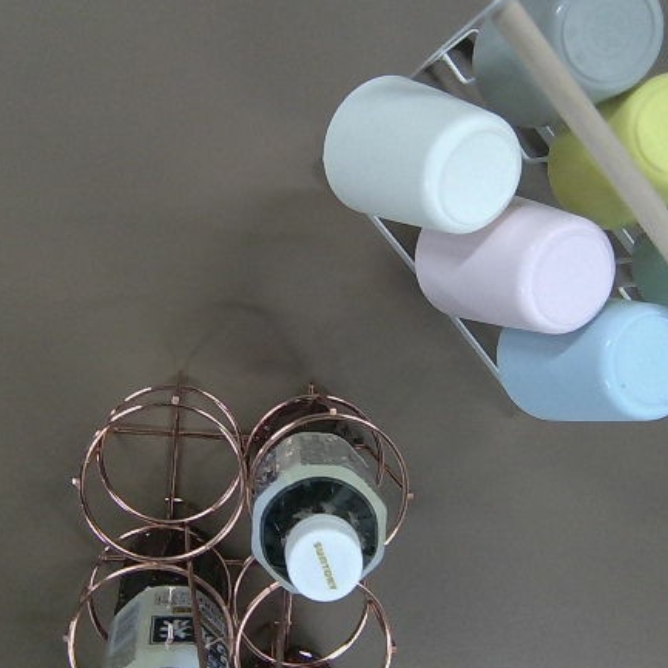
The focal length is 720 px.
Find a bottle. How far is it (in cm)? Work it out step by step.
Position in the image: (320, 509)
Edges: (254, 514), (386, 519)
Size in pixels = sqrt((386 - 254)^2 + (519 - 514)^2) = 132 px
Physical size: about 6.4 cm
Distance = focal length * physical size / size in pixels = 720 * 6.4 / 132 = 34.9 cm
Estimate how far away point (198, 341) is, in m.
0.49
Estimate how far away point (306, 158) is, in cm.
48.5
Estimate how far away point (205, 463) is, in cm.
49.2
